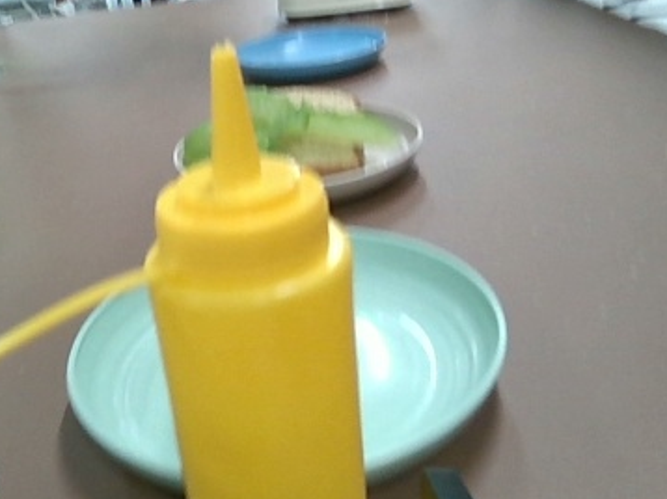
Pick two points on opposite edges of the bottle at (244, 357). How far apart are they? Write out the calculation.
Real size: about 4.3 cm
Endpoints: (164, 362), (354, 351)
Size in the image = sqrt((354 - 164)^2 + (362 - 351)^2) = 190 px
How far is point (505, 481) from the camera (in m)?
0.27
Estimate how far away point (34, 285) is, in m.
0.46
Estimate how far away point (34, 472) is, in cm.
30.1
